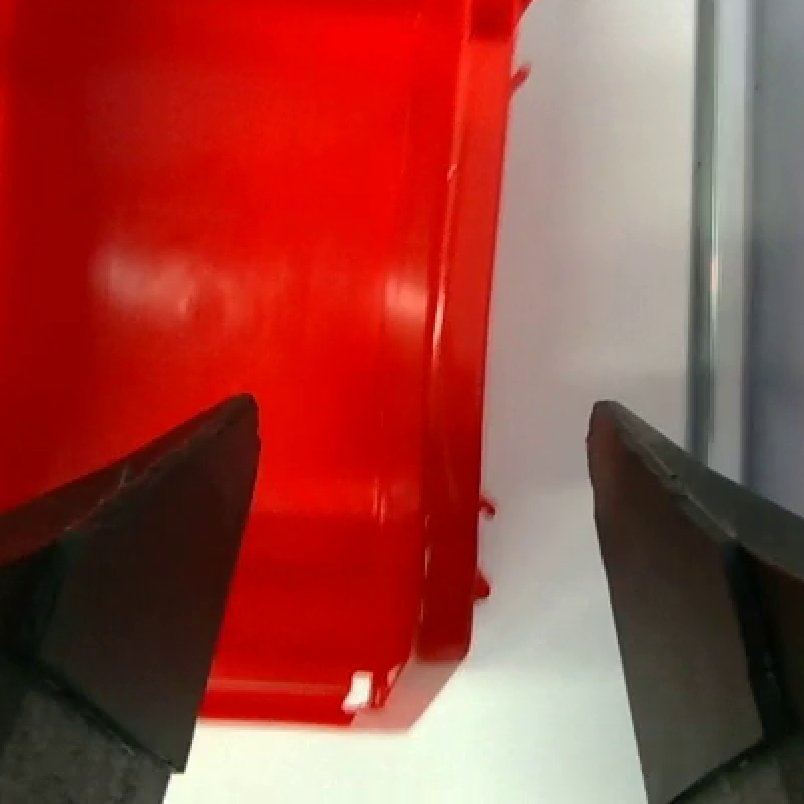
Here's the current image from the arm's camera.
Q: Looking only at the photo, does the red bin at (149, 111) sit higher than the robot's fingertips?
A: Yes.
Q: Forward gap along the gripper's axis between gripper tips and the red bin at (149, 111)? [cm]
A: 8.2
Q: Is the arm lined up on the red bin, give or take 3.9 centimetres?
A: No.
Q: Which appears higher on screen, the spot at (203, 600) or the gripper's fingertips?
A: The gripper's fingertips.
